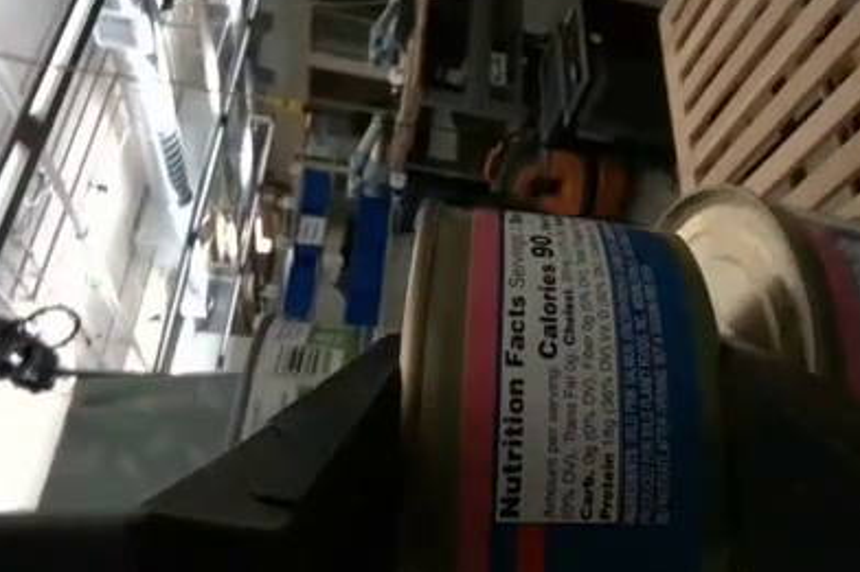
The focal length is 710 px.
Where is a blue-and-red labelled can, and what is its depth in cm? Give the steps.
Pixel: (560, 338)
Endpoints: (403, 420), (719, 430)
Apparent size = √((719 − 403)² + (430 − 420)²) = 316 px
Actual size ≈ 3.9 cm
Depth = focal length × actual size ÷ apparent size = 710 × 3.9 ÷ 316 = 8.8 cm
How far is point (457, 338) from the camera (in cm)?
8.9
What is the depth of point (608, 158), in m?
2.588
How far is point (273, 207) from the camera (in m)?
4.342
